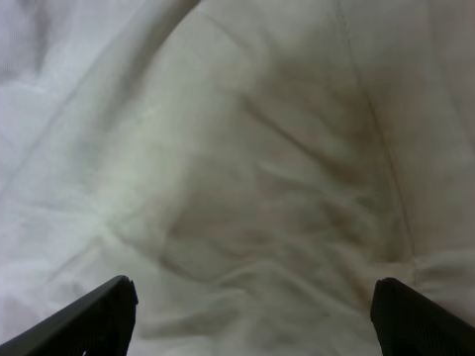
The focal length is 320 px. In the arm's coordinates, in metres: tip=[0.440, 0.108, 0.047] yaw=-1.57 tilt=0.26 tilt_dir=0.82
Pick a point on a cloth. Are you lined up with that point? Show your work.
Cloth: pixel (314, 201)
Spot straight below the gripper: (273, 232)
Gap right in the image ~ 0.017 m
Gap up in the image ~ 0.014 m
Image right, in the arm's axes = (cos(yaw), sin(yaw)) = (cos(-1.57), sin(-1.57)) = (0.001, -1.000)
Image up, in the arm's axes = (-sin(yaw), cos(yaw)) = (1.000, 0.001)
Move = gap right * image right + gap up * image up = 0.017 * (0.001, -1.000) + 0.014 * (1.000, 0.001) = (0.014, -0.017) m
New position = tip + move = (0.440, 0.108) + (0.014, -0.017) = (0.454, 0.091) m
Length of the move = sqrt(0.014**2 + (-0.017)**2) = 0.022 m
Lined up (within 0.02 m)? 0.022 >= 0.02, so no
